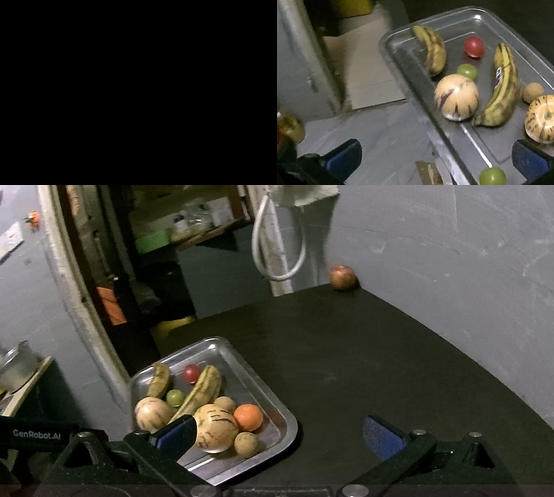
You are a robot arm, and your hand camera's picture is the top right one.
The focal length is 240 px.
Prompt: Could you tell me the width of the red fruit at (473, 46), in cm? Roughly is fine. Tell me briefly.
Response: The estimated width of the red fruit at (473, 46) is 3 centimeters.

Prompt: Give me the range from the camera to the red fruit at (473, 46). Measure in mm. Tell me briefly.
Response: The camera sees the red fruit at (473, 46) at a depth of 337 millimeters.

